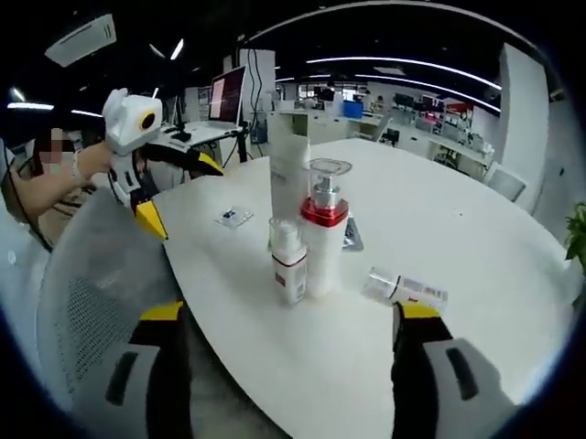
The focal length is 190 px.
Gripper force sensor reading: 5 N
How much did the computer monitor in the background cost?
The photo doesn't show what the monitor cost, so I can't tell.
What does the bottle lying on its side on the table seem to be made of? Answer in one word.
Plastic
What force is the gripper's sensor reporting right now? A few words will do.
5 newtons
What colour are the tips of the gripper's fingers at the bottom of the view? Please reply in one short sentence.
The tips of the gripper's fingers are yellow.
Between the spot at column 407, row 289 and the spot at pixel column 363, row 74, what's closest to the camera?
The spot at column 407, row 289.
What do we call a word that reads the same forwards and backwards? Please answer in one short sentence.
A word that reads the same both ways is called a palindrome.
